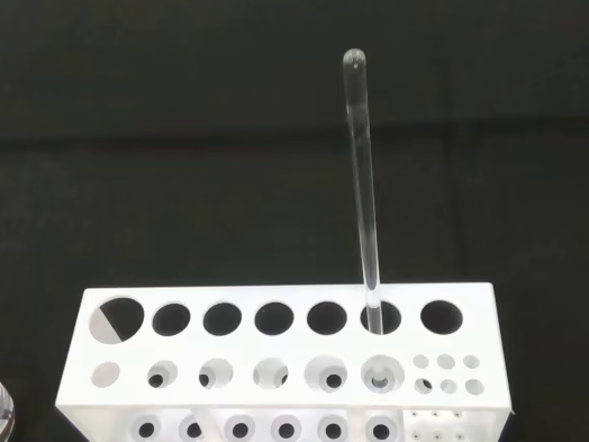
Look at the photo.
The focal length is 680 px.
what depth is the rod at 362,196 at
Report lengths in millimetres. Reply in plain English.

It's about 302 millimeters away.

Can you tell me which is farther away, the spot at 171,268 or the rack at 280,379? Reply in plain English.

It would be the spot at 171,268.

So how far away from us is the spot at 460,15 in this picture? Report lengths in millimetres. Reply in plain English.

The depth is 643 millimeters.

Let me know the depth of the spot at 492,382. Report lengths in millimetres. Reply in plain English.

I'd estimate 334 millimeters.

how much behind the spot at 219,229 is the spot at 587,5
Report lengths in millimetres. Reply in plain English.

Close to 118 millimeters.

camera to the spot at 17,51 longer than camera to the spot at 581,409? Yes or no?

Yes.

